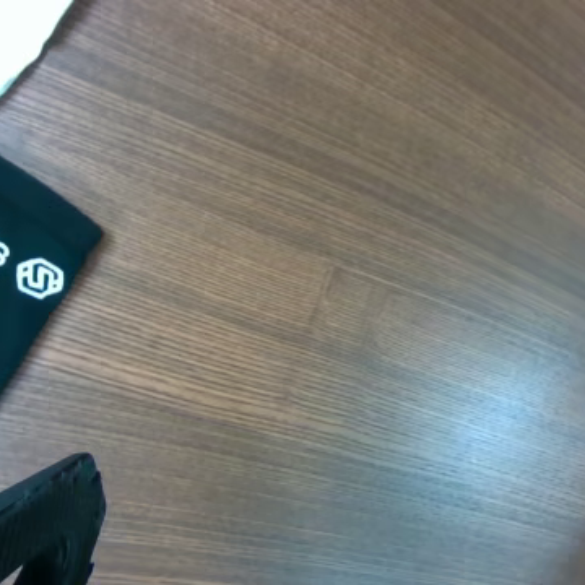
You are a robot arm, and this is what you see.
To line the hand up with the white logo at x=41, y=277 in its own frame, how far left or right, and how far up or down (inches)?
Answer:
Left: 5.5 in; down: 0.9 in
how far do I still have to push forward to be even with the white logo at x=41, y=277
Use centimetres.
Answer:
13.9 cm
